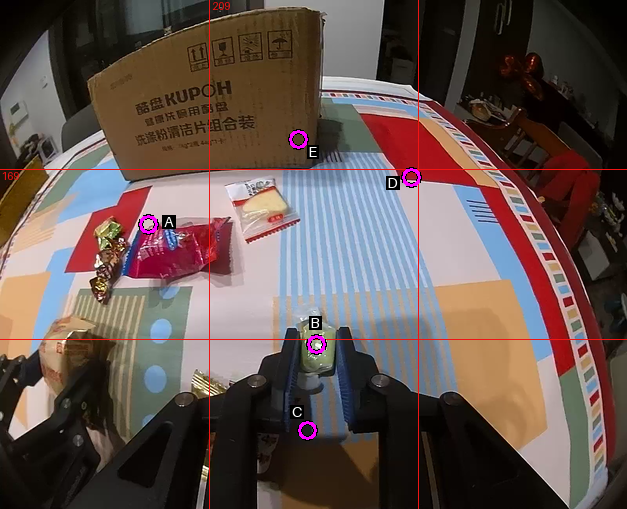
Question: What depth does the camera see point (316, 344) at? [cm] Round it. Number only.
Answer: 12

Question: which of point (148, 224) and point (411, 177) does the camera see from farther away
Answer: point (411, 177)

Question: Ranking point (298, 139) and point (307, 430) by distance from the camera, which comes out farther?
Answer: point (298, 139)

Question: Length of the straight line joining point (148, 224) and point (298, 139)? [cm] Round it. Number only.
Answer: 15

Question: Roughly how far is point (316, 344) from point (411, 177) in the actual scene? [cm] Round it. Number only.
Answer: 19

